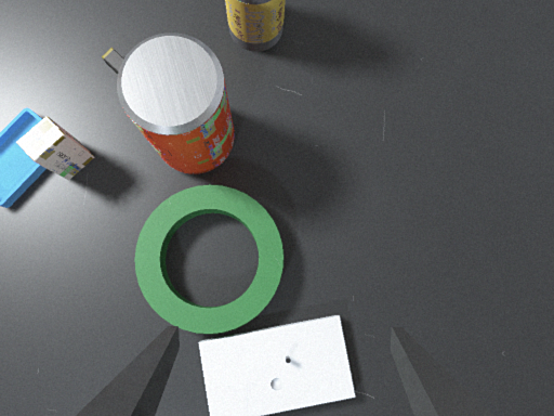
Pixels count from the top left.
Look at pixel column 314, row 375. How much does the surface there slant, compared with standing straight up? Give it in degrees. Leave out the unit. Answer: 90
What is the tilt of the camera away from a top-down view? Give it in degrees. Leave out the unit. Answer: 9
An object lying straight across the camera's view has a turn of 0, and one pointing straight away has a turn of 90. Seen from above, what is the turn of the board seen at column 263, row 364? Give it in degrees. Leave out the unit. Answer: 10
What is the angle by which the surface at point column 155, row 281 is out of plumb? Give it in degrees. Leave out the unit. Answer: 90
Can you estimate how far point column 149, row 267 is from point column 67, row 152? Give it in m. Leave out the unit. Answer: 0.11
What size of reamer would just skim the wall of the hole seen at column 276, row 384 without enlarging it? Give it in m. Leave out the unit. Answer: 0.01
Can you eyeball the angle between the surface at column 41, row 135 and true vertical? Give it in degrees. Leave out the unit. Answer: 90
